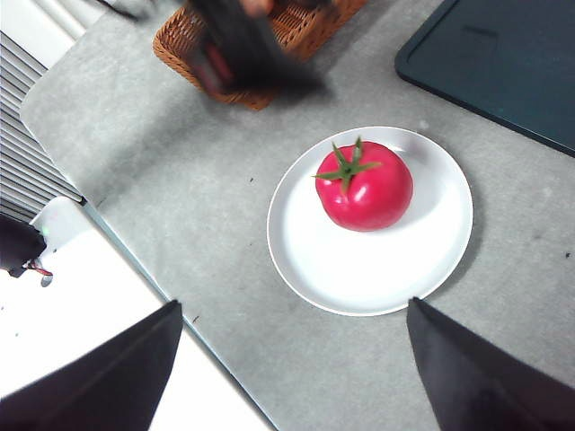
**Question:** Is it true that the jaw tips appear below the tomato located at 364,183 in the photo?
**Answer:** Yes.

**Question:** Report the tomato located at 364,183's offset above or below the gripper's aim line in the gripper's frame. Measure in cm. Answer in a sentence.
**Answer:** The gripper's vertical error to the tomato located at 364,183, expressed in its own frame, is 2.1 cm down.

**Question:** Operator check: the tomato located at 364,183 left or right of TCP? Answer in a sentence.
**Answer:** To grasp the tomato located at 364,183, the jaws have to slide right.

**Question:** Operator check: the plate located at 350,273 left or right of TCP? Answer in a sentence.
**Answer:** To grasp the plate located at 350,273, the jaws have to slide right.

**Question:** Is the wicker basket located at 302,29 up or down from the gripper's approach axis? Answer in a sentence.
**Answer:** In the gripper's own frame, pointing straight at the wicker basket located at 302,29 requires the gripper to move up.

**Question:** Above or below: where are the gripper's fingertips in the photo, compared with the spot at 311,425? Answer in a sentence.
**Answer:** The gripper's fingertips appear above the spot at 311,425 in the photo.

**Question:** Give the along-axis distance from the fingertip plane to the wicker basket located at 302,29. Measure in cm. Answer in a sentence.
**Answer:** The forward distance from the fingertips along the gripper's axis to the wicker basket located at 302,29 is 35.9 cm.

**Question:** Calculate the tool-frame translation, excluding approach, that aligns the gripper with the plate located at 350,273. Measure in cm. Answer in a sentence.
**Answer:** The alignment correction needed for the plate located at 350,273 in gripper coordinates is 5.0 cm right and 10.9 cm down.

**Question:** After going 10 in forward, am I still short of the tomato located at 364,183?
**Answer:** no

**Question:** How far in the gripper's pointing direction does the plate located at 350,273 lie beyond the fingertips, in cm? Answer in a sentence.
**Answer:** Along where the gripper points, the separation between its tips and the plate located at 350,273 is 21.6 cm.

